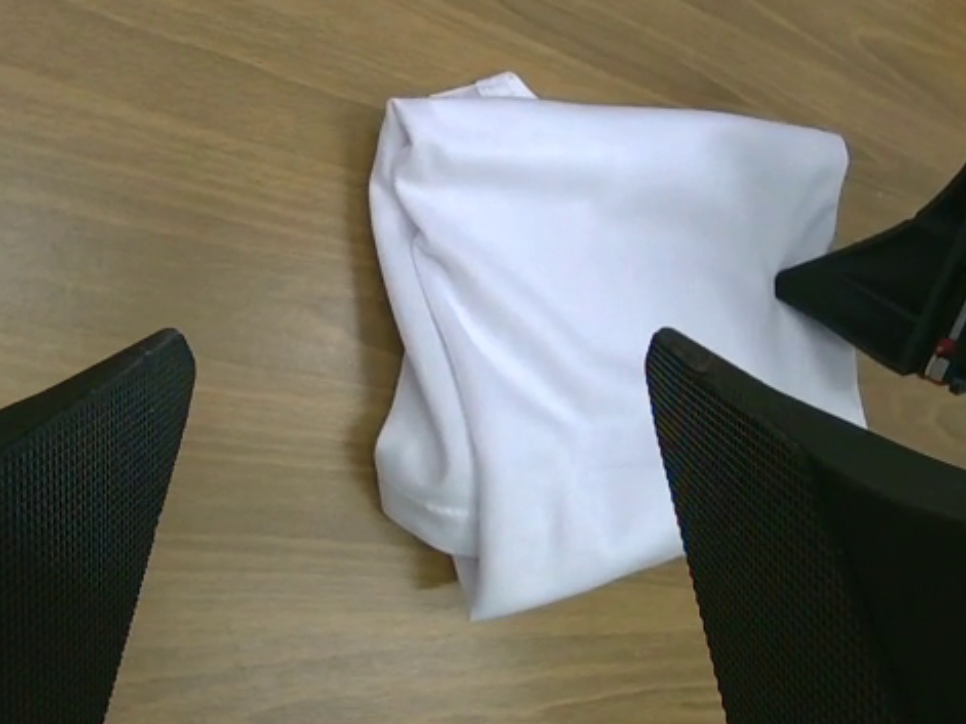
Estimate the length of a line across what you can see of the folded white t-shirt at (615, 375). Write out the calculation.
Actual span ≈ 18.0 cm
Opposite edges: (598, 105), (628, 572)
Apparent span = √((628 - 598)² + (572 - 105)²) = 468 px
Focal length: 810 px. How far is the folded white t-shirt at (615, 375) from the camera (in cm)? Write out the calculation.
Distance from the camera = focal length · actual span / apparent span = 810 · 18.0 / 468 = 31.2 cm
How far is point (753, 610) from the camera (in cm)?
10.0
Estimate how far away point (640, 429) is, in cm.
30.9
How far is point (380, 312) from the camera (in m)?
0.296
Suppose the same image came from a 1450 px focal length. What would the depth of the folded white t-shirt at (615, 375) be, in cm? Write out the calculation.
Distance from the camera = focal length · actual span / apparent span = 1450 · 18.0 / 468 = 55.8 cm
